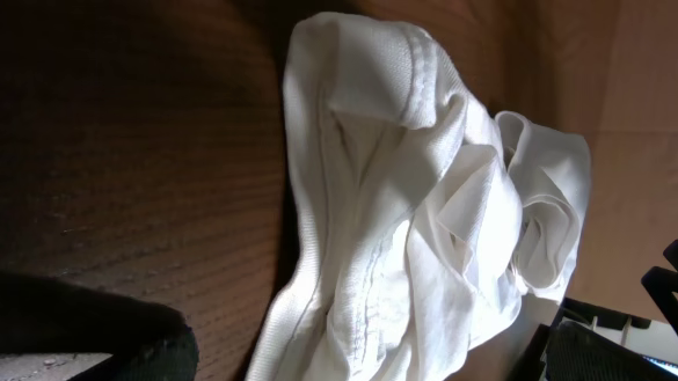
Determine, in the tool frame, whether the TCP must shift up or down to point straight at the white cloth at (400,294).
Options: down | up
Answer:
down
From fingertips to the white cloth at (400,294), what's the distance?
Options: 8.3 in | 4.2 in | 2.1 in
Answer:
2.1 in
